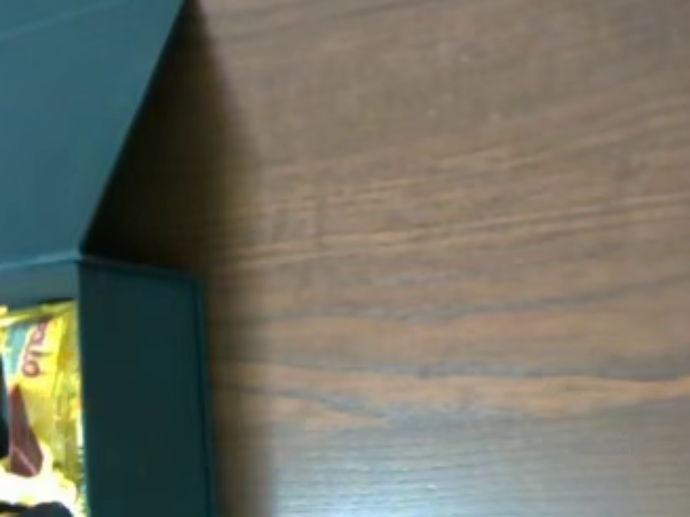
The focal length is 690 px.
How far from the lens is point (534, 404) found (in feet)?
0.925

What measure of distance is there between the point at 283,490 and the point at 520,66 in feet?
0.735

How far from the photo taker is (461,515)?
0.944 ft

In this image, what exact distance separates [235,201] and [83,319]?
105 mm

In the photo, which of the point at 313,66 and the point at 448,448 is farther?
the point at 313,66

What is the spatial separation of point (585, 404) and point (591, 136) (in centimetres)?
11.4

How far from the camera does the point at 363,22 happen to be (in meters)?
0.340

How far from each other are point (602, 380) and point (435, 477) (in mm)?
84

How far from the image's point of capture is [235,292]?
0.348 metres

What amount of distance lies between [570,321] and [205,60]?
23.1 cm

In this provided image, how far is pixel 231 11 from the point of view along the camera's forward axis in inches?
14.63

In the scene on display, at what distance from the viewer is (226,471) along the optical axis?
0.336 meters

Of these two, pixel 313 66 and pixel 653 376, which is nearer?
pixel 653 376

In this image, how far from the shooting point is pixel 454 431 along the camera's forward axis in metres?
0.294

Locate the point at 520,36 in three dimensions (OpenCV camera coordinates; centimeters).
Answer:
(7.9, -9.9, 30.7)

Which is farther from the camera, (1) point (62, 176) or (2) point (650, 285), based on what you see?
(1) point (62, 176)

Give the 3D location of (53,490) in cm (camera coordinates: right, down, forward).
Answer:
(-13.8, 11.1, 33.1)

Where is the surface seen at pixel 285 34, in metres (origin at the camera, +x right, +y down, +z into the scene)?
(-0.028, -0.112, 0.356)

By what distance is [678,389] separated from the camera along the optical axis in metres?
0.260

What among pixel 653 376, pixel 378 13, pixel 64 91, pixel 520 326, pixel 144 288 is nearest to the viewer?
pixel 653 376

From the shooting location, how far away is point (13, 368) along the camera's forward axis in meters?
0.345

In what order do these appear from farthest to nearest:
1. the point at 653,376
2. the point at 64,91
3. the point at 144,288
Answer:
1. the point at 64,91
2. the point at 144,288
3. the point at 653,376

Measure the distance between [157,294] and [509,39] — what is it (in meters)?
0.197
